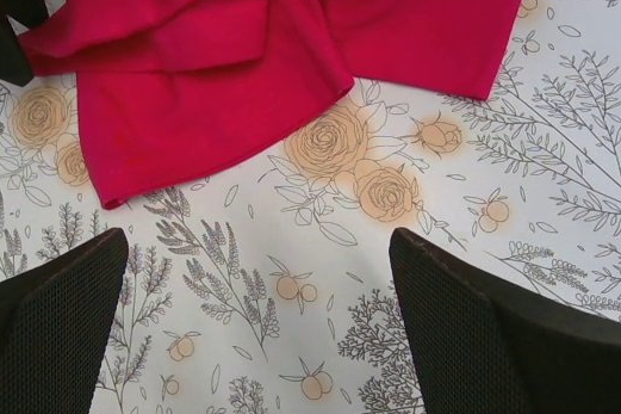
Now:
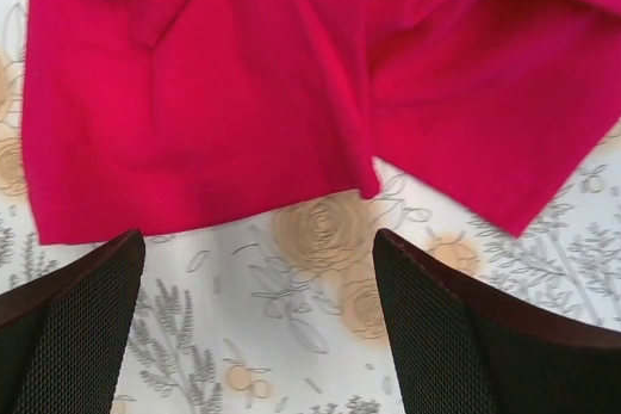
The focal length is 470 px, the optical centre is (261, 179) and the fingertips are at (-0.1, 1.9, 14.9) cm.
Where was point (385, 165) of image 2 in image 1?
[361, 80]
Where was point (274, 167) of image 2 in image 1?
[273, 101]
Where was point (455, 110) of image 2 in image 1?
[399, 21]
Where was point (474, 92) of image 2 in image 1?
[408, 3]
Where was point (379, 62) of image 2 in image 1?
out of view
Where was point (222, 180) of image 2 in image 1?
[236, 123]
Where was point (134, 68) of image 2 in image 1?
[154, 74]
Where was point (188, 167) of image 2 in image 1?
[208, 121]
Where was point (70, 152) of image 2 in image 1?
[118, 135]
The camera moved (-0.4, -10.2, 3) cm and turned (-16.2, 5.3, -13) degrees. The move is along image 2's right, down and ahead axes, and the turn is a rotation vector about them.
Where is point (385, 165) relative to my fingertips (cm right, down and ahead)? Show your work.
In image 1: (361, 80)
Lens distortion: small
Corrected for the turn = (361, 80) rotated by (16.2, -5.3, 13) degrees = (361, -44)
Shift in y = -44 - 165 = -209 px
Pixels from centre = -44 - 179 = -223 px
Depth = (focal length · move down - pixels from centre · move ahead) / shift = (470 · (-10.2) - (-223) · 3) / (-209) = (-4794 - (-669)) / (-209) = -4125 / (-209) = 19.7 cm
Right of the camera = (x - centre x) · depth / focal length = (385 - 261) · 19.7 / 470 = 5.2 cm
Down from the camera = (y - centre y) · depth / focal length = (165 - 179) · 19.7 / 470 = -0.6 cm
Offset = (right, down, depth) - fingertips = (5.2, -0.6, 19.7) - (-0.1, 1.9, 14.9) = (5.3, -2.5, 4.8) cm
Is that point where the fingertips would close? no
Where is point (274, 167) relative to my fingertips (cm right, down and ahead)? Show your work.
In image 1: (273, 101)
Lens distortion: small
Corrected for the turn = (273, 101) rotated by (16.2, -5.3, 13) degrees = (264, -45)
Shift in y = -45 - 167 = -212 px
Pixels from centre = -45 - 179 = -224 px
Depth = (focal length · move down - pixels from centre · move ahead) / shift = (470 · (-10.2) - (-224) · 3) / (-212) = (-4794 - (-672)) / (-212) = -4122 / (-212) = 19.4 cm
Right of the camera = (x - centre x) · depth / focal length = (274 - 261) · 19.4 / 470 = 0.5 cm
Down from the camera = (y - centre y) · depth / focal length = (167 - 179) · 19.4 / 470 = -0.5 cm
Offset = (right, down, depth) - fingertips = (0.5, -0.5, 19.4) - (-0.1, 1.9, 14.9) = (0.6, -2.4, 4.5) cm
Is that point where the fingertips would close? no
